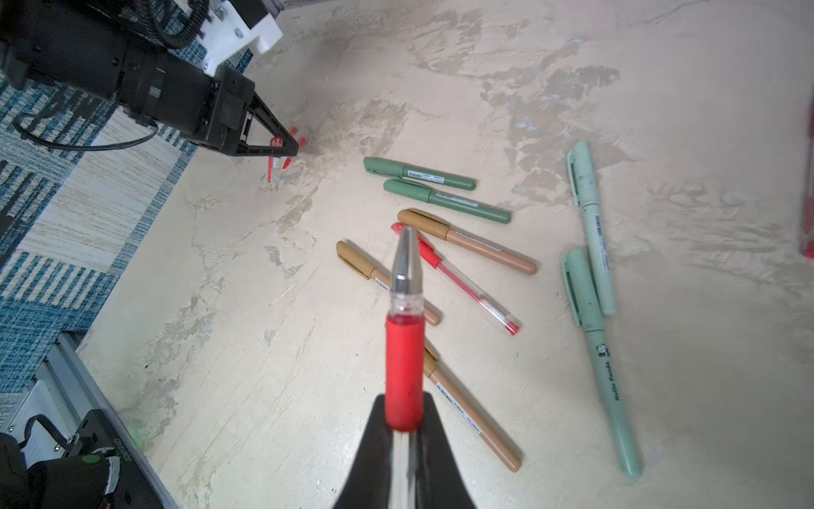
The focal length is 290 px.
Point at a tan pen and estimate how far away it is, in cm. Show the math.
Position in the image: (498, 251)
Edges: (400, 211), (536, 270)
Size in the image = √((536 − 400)² + (270 − 211)²) = 148 px
Actual size ≈ 13.6 cm
Depth = focal length × actual size / size in the image = 290 × 13.6 / 148 = 26.6 cm
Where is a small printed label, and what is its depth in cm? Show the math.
Position in the image: (413, 174)
Edges: (407, 172), (444, 181)
Size in the image = √((444 − 407)² + (181 − 172)²) = 38 px
Actual size ≈ 4.2 cm
Depth = focal length × actual size / size in the image = 290 × 4.2 / 38 = 32.1 cm
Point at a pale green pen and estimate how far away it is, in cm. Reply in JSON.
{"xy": [581, 290], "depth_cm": 20.8}
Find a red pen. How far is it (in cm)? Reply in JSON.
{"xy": [496, 310], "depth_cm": 23.4}
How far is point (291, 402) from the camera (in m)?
0.282
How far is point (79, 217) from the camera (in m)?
0.486
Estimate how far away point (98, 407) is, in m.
0.390
